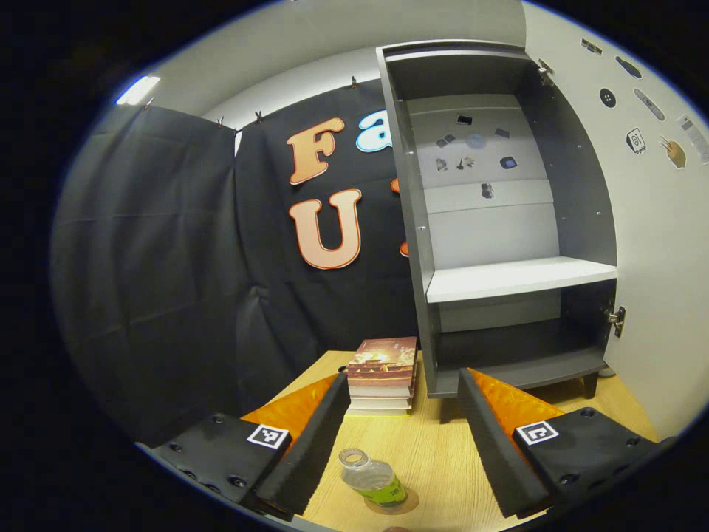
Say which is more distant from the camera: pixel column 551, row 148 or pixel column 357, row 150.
pixel column 357, row 150
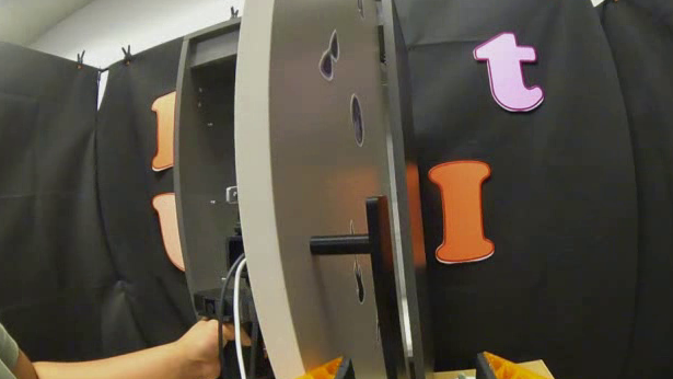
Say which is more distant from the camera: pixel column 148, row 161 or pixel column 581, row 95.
pixel column 148, row 161
